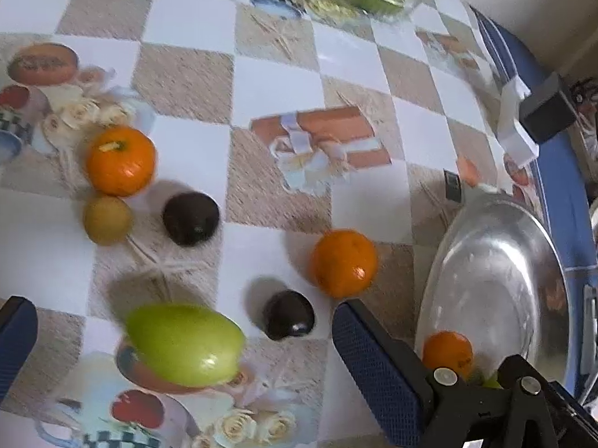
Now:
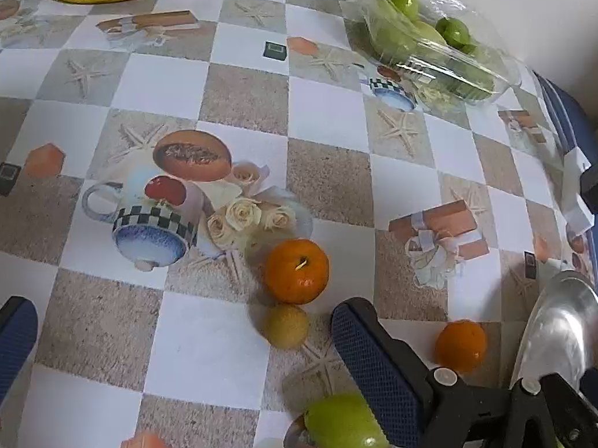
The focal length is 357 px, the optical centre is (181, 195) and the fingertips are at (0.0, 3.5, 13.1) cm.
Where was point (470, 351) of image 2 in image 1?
[351, 265]
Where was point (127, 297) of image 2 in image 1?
out of view
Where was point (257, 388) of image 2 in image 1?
[82, 289]
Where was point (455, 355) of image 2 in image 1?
[332, 270]
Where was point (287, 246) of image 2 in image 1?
[105, 133]
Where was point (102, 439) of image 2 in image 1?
out of view
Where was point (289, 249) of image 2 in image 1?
[106, 135]
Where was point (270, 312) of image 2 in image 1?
[91, 204]
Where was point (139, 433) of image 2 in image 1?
out of view
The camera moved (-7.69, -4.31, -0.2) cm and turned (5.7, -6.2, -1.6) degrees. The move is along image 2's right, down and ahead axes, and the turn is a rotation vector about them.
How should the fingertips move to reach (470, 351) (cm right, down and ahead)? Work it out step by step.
In image 1: (351, 265)
Lens distortion: too large to triangulate
Estimated depth ~ 14.9 cm
Right of the camera ~ 17.7 cm
Down from the camera ~ 9.6 cm
From the fingertips = (right, down, depth) - fingertips = (17.7, 9.6, 14.9) - (0.0, 3.5, 13.1) = (17.7, 6.1, 1.8) cm
Between the fingers? no
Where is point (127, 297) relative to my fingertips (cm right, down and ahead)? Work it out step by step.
In image 1: out of view, so can't triangulate
Estimated depth ~ 20.0 cm
Right of the camera ~ -3.2 cm
Down from the camera ~ 5.9 cm
From the fingertips = (right, down, depth) - fingertips = (-3.2, 5.9, 20.0) - (0.0, 3.5, 13.1) = (-3.2, 2.4, 6.9) cm
Between the fingers? no
